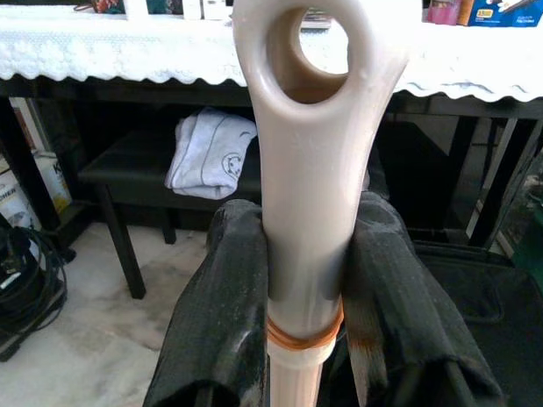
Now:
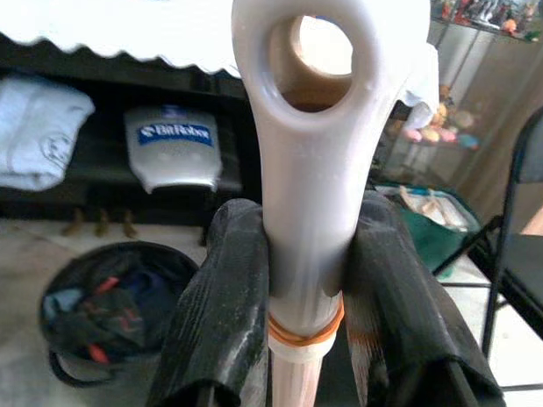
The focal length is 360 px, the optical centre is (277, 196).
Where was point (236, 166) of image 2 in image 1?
[382, 179]
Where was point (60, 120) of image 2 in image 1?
[235, 143]
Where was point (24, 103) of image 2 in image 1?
[211, 131]
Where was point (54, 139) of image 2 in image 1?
[231, 158]
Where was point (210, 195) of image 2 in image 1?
hidden
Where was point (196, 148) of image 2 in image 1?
hidden
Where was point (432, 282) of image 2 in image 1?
on the gripper
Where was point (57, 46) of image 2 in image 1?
[238, 84]
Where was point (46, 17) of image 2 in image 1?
[232, 62]
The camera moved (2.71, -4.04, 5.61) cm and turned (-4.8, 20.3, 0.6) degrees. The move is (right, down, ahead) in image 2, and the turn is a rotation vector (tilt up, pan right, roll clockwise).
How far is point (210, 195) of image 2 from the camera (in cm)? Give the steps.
Match in image 1: hidden, so can't triangulate
Depth ≈ 68.5 cm
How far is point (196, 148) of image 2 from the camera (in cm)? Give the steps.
Match in image 1: hidden, so can't triangulate
Depth ≈ 69.4 cm
